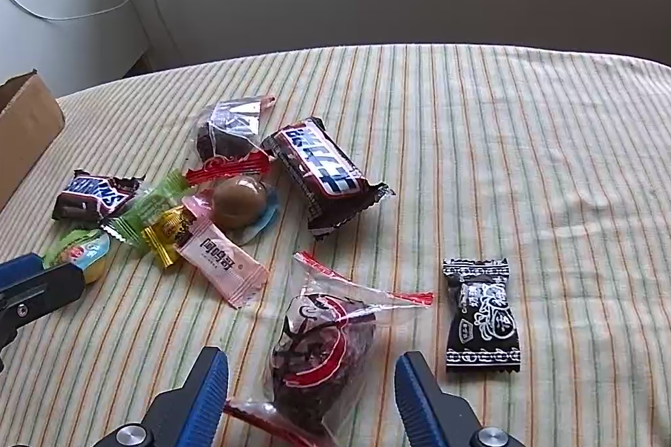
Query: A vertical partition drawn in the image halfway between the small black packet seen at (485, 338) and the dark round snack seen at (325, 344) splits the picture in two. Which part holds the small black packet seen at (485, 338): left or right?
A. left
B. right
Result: B
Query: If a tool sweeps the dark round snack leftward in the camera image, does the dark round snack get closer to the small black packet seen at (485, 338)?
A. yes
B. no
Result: B
